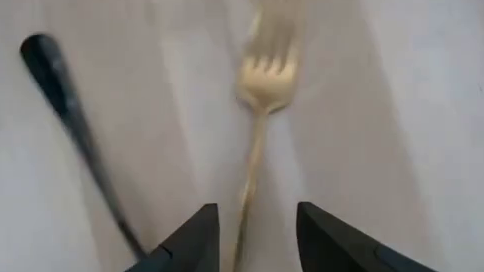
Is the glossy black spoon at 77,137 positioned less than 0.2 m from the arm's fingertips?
Yes
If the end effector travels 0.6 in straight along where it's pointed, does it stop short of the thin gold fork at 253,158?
Yes
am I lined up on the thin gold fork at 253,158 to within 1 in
Yes
